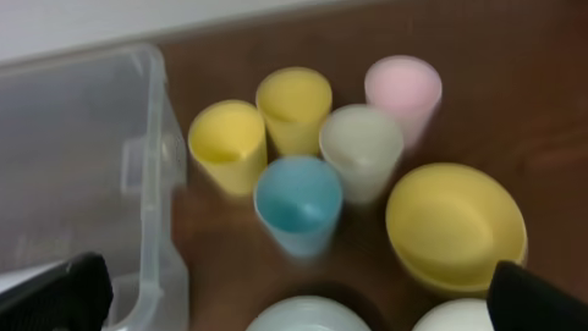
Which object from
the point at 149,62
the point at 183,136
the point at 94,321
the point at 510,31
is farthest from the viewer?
the point at 510,31

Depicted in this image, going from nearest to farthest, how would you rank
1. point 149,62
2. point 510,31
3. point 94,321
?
point 94,321 < point 149,62 < point 510,31

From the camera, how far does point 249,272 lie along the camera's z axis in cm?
39.5

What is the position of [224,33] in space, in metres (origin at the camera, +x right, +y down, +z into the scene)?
(-0.105, -0.199, 0.587)

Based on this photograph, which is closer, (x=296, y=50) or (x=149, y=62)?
(x=149, y=62)

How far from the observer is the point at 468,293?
1.129 feet

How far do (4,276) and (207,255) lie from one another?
21.3 cm

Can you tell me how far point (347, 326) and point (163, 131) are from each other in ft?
0.74

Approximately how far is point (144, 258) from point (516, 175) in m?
0.37

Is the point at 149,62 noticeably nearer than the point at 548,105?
Yes

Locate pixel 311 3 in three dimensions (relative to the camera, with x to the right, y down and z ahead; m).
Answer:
(0.026, -0.252, 0.602)

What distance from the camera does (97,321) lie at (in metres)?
0.09

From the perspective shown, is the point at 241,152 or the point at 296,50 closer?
the point at 241,152

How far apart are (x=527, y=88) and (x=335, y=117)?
0.883 ft

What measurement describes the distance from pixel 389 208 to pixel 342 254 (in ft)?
0.22

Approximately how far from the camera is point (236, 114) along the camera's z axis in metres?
0.41

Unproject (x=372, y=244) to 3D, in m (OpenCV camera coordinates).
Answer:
(0.077, 0.078, 0.398)

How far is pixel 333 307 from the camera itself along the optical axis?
1.081ft

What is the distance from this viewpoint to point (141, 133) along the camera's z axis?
471 mm

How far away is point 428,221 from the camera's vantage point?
1.322 feet

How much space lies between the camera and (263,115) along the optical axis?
0.39 metres

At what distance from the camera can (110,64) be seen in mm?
390

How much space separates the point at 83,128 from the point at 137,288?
0.637 ft
